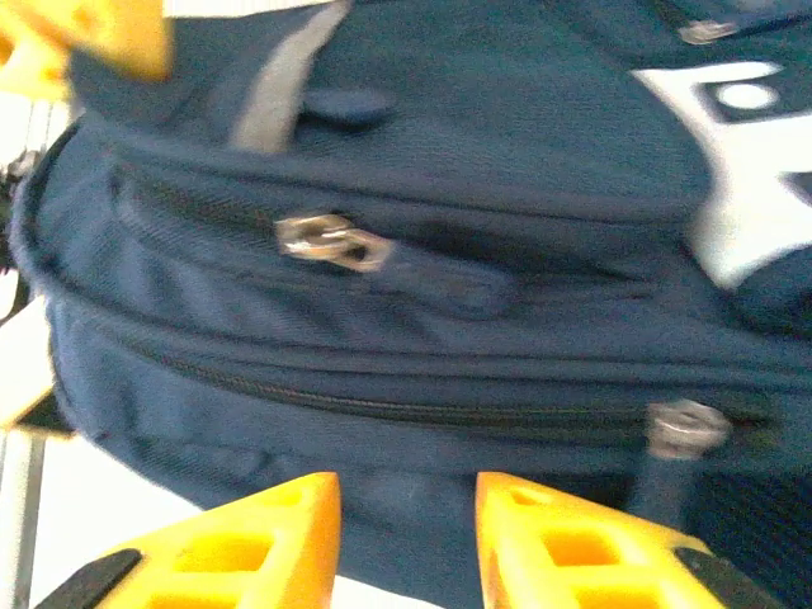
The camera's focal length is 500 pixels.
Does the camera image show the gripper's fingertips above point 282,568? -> yes
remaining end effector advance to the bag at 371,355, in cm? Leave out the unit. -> 3
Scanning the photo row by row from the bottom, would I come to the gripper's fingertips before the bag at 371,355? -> yes
